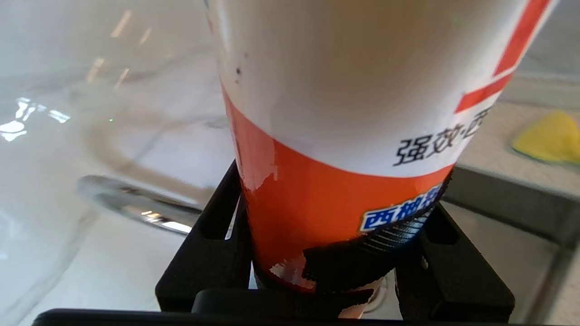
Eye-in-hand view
(1) Ranking pixel (474, 268) and pixel (205, 131) by distance from the camera, which comes out farther?
Solution: Pixel (205, 131)
(2) Ranking pixel (534, 251) and pixel (41, 230) by distance from the camera, which comes out farther?
Solution: Pixel (534, 251)
(3) Ranking pixel (138, 173) and pixel (527, 170) by distance from the camera, which comes out farther?
Solution: Pixel (138, 173)
(4) Can you tell how far pixel (218, 158) is from the camera?
Solution: 53.9 cm
(5) Compute the norm of the vector from pixel (218, 158) to pixel (534, 251).
Solution: 57.9 cm
(6) Compute the norm of the vector from pixel (205, 131) to pixel (527, 170).
Solution: 48.1 cm
(7) How far from pixel (41, 230) is pixel (474, 268)?
Solution: 53.7 cm
